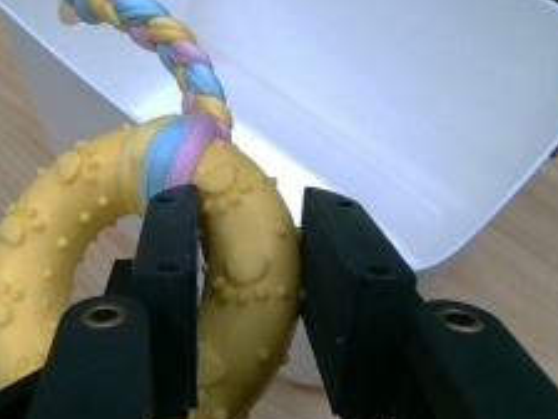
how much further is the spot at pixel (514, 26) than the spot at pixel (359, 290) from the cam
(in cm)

20.2

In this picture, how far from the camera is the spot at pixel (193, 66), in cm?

12.5

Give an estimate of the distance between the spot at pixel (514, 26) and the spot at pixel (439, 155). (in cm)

9.2

